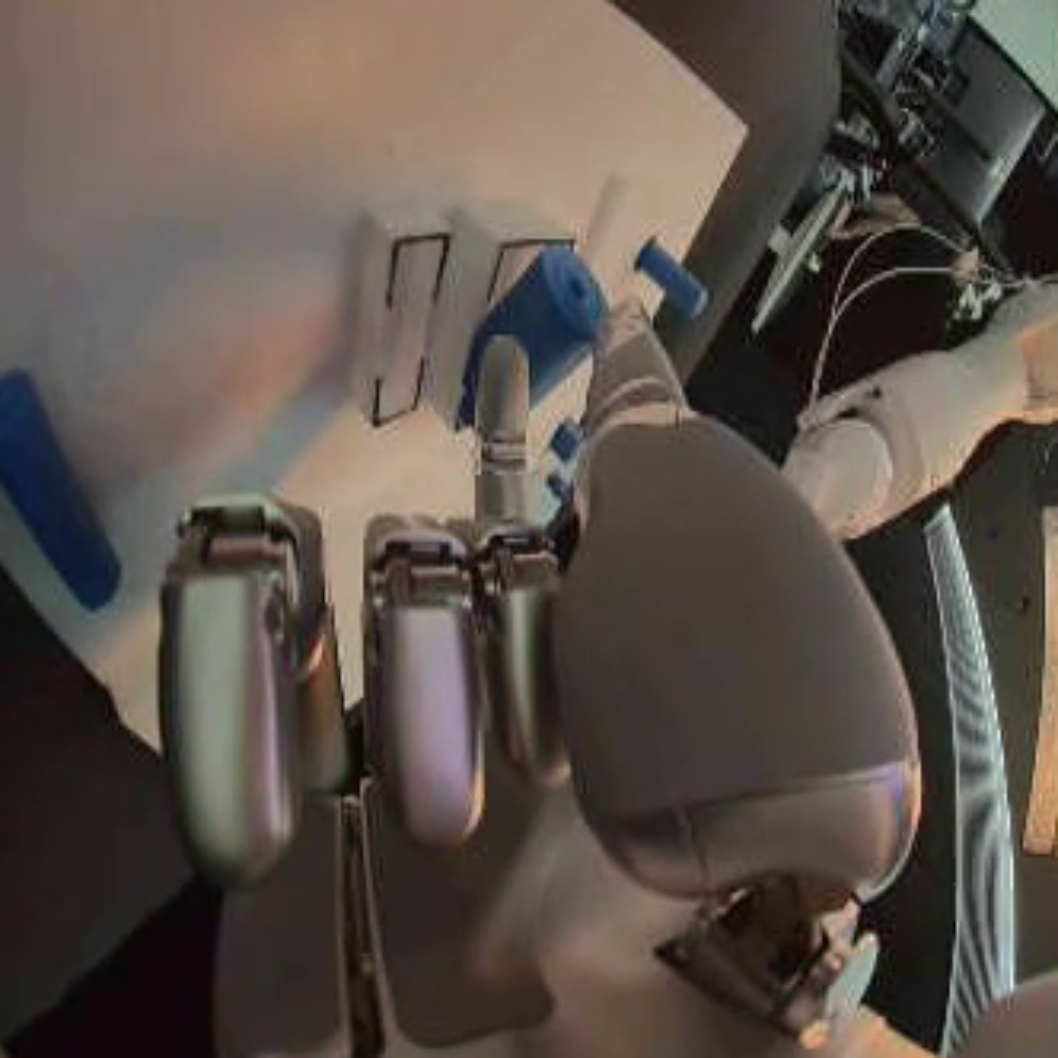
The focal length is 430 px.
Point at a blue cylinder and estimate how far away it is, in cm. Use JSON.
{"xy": [556, 313], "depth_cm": 12.3}
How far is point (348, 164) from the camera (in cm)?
8.3
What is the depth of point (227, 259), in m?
0.071
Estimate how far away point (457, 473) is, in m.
0.226
